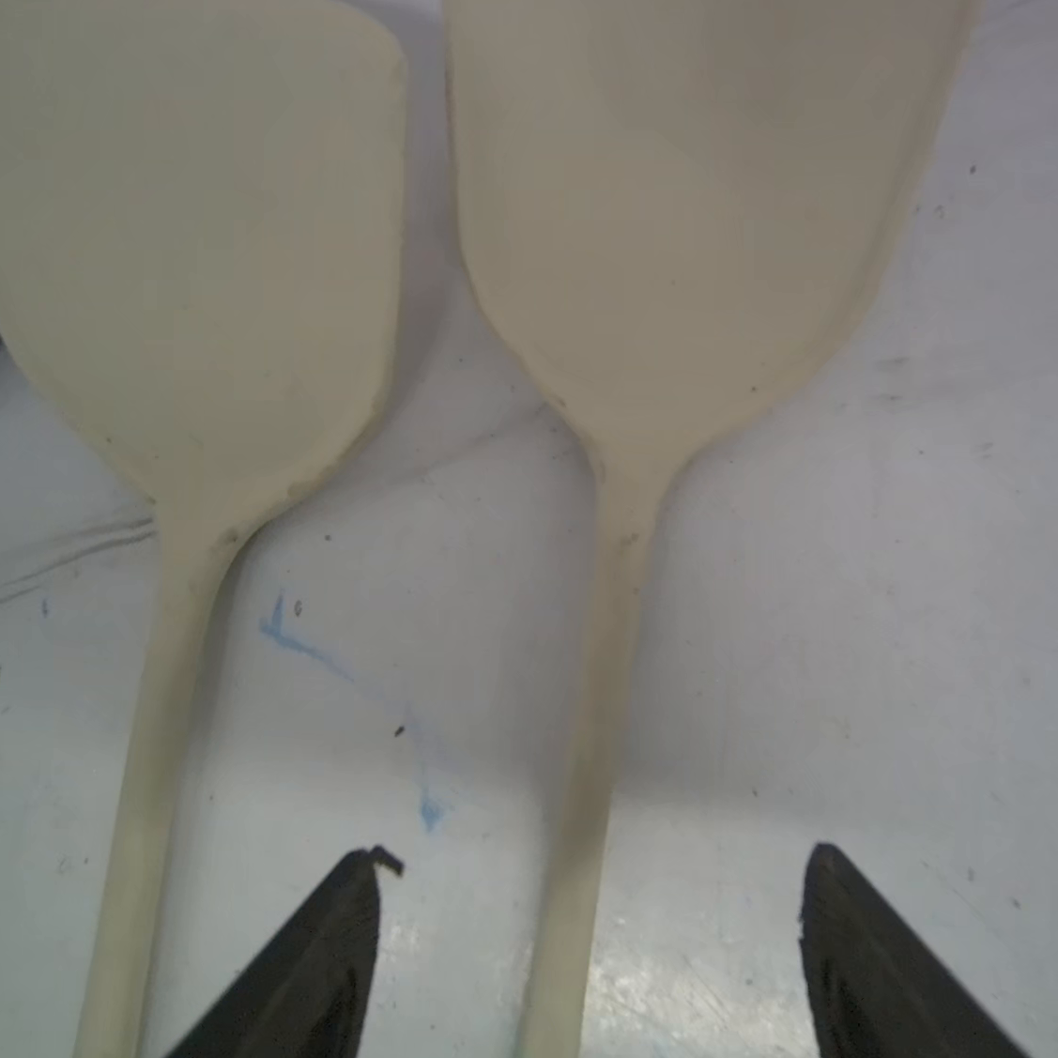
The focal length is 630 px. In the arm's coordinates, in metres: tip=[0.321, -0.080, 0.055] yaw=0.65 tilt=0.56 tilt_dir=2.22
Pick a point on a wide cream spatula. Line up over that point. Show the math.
Wide cream spatula: pixel (161, 111)
Going straight down, the gripper lands at: (566, 778)
Error right in the picture ≈ -0.071 m
Error up in the picture ≈ 0.117 m
Picture right, in the arm's axes = (cos(yaw), sin(yaw)) = (cos(0.65), sin(0.65)) = (0.796, 0.605)
Picture up, in the arm's axes = (-sin(yaw), cos(yaw)) = (-0.605, 0.796)
Move = error right * picture right + error up * picture up = -0.071 * (0.796, 0.605) + 0.117 * (-0.605, 0.796) = (-0.127, 0.050) m
Goal = tip + move = (0.321, -0.080) + (-0.127, 0.050) = (0.194, -0.030) m
Length of the move = sqrt((-0.127)^2 + 0.050^2) = 0.136 m
Lined up before moving (within 0.02 m)? 0.136 >= 0.02, so no
